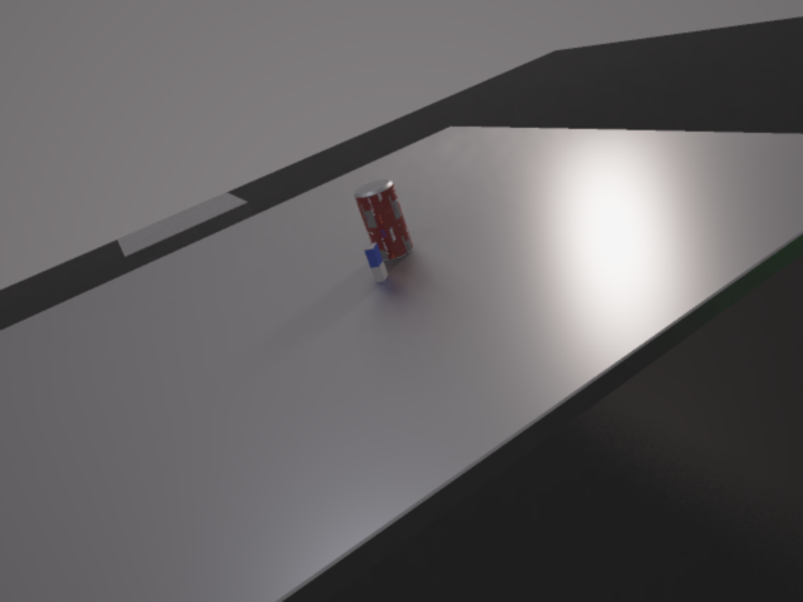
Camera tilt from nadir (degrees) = 64°
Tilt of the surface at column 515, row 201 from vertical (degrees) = 90°
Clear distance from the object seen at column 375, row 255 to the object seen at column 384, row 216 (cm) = 4.7 cm
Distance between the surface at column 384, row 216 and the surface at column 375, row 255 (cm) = 7.8 cm
